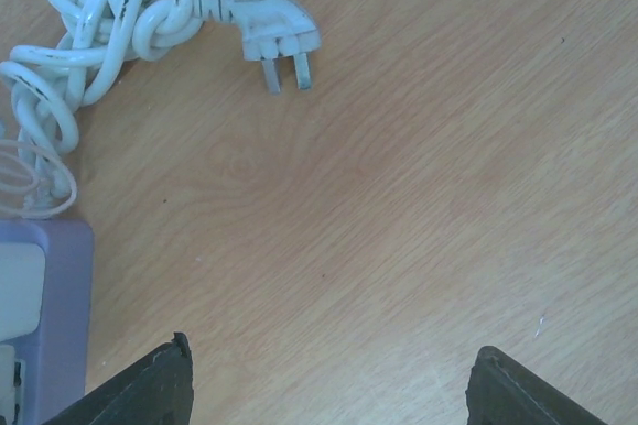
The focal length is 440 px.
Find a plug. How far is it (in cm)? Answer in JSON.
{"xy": [278, 29], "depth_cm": 18.4}
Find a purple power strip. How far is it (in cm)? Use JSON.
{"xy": [52, 353], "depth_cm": 19.8}
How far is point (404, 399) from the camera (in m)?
0.200
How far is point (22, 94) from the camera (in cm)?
19.2
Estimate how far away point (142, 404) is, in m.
0.072
